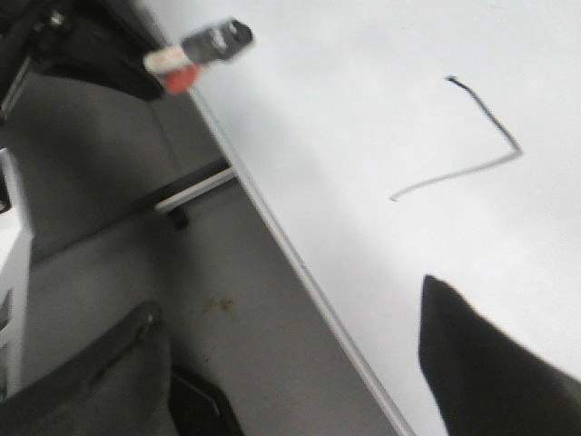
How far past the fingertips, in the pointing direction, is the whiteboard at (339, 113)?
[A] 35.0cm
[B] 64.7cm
A
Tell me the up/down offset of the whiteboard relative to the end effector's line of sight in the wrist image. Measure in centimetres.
up 0.3cm
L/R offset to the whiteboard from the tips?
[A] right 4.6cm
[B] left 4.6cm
A
